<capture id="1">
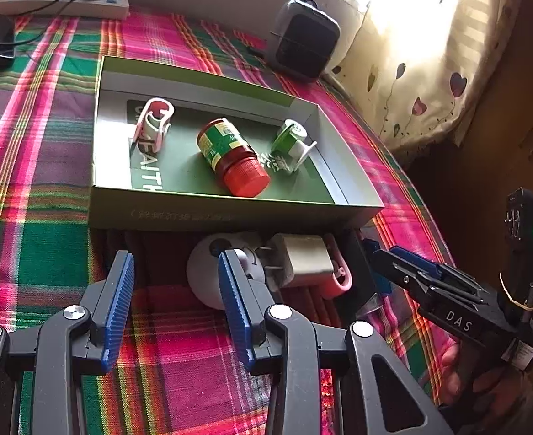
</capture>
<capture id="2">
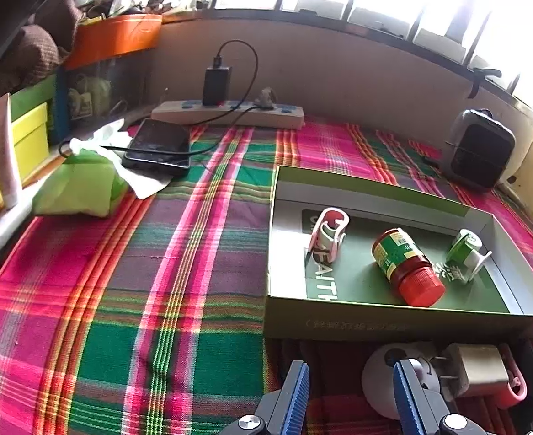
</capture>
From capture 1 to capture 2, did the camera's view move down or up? Up.
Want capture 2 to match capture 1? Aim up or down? Down.
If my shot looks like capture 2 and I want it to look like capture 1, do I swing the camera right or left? Right.
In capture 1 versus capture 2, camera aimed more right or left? Right.
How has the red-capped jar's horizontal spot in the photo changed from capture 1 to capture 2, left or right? Right.
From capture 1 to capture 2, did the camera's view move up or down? Up.
